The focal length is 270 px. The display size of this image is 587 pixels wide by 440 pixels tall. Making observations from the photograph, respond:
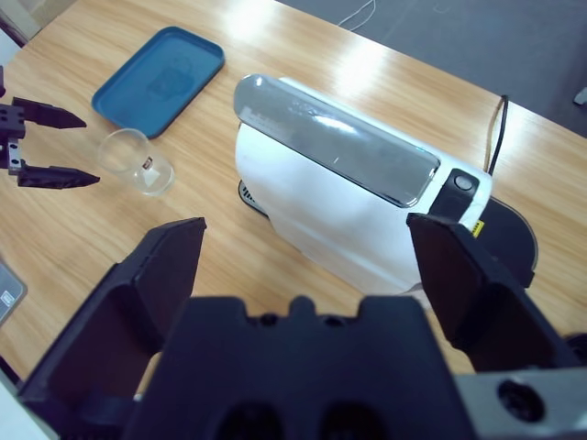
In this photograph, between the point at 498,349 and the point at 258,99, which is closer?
the point at 498,349

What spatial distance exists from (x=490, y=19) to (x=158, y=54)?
1.880 metres

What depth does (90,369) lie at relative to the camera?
0.061 metres

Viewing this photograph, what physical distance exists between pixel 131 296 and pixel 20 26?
112.9 cm

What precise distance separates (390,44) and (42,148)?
1.632m

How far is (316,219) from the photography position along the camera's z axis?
24.0 centimetres

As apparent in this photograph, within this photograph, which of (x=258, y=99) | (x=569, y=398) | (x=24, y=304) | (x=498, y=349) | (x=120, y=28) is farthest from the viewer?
(x=120, y=28)

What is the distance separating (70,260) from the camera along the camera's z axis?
42.3 centimetres

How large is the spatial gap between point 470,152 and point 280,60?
37.6 cm

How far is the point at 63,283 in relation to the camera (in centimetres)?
41.2

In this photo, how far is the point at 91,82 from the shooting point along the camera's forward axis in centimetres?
52.5

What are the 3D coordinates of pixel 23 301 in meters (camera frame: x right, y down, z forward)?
(-0.429, 0.105, 0.407)

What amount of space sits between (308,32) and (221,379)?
640 mm

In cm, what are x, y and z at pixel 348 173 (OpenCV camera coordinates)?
(3.5, -4.4, 20.1)

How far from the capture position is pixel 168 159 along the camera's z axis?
1.534ft

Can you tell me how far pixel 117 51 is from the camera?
0.545 meters

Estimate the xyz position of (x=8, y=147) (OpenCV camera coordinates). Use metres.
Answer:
(-0.312, -0.091, 0.278)

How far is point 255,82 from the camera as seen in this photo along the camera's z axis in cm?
22.3

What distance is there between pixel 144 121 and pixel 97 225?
0.201 meters

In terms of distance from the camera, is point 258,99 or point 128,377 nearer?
point 128,377

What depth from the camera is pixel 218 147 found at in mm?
468

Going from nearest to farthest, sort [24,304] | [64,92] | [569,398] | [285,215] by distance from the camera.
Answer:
1. [569,398]
2. [285,215]
3. [24,304]
4. [64,92]

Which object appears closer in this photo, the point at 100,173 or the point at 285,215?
the point at 285,215
